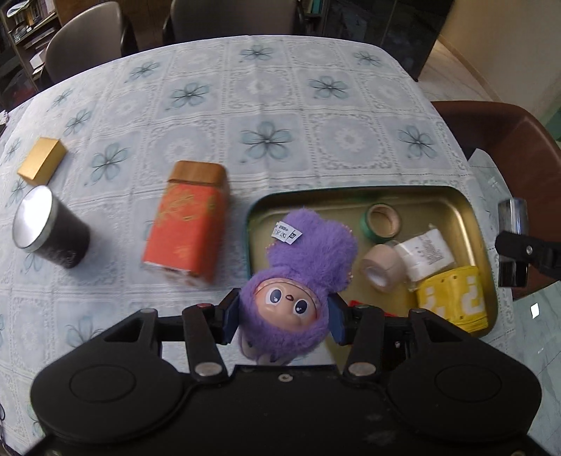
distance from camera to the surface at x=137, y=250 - 27.9 cm
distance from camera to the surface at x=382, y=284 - 26.3 cm
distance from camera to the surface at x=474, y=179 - 36.4 cm
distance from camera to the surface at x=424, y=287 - 25.8 cm
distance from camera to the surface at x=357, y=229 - 30.7 cm
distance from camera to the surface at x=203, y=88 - 39.6 cm
